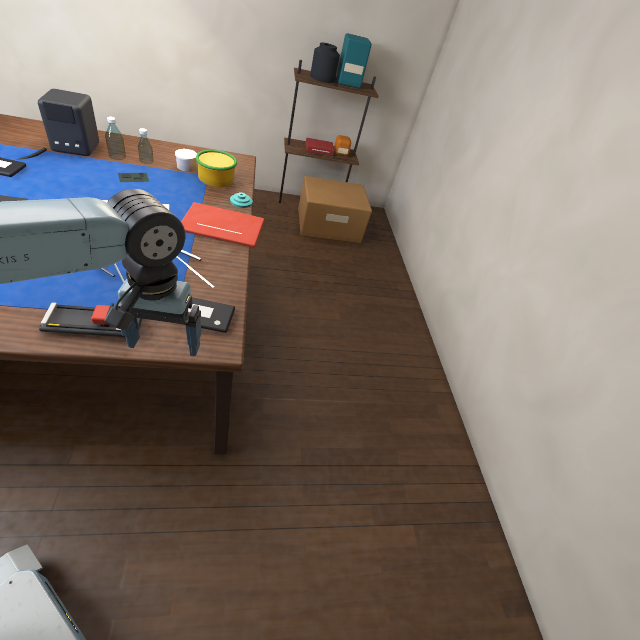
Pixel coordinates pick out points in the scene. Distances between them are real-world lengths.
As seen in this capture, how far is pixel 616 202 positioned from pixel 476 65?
4.910ft

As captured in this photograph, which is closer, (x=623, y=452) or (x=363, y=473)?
(x=623, y=452)

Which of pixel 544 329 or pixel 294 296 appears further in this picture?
pixel 294 296

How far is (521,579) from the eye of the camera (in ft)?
5.556

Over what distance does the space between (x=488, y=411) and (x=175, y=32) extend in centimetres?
312.4

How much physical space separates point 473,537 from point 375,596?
0.548m

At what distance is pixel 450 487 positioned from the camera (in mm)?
1921

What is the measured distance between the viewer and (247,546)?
1.566 m

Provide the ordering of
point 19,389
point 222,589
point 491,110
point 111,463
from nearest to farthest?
1. point 222,589
2. point 111,463
3. point 19,389
4. point 491,110

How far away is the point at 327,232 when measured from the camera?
3138 mm

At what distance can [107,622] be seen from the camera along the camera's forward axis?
4.346ft

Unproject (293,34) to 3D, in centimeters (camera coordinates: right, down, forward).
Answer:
(-18.5, -199.2, 270.3)

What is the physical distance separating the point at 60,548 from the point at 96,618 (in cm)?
28.6

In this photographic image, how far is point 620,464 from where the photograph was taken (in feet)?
4.293

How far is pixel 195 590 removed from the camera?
1434 mm

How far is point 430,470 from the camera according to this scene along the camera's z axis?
6.437 feet

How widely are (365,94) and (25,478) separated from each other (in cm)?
294.2

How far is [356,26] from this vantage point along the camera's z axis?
2700 millimetres

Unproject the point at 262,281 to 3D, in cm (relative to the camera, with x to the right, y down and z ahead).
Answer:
(-39.7, -26.6, 267.8)

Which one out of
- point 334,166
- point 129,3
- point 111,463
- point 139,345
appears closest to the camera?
point 139,345

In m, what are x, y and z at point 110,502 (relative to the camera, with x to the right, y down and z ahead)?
(-0.850, 0.741, 1.573)

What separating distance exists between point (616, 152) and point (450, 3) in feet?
6.546
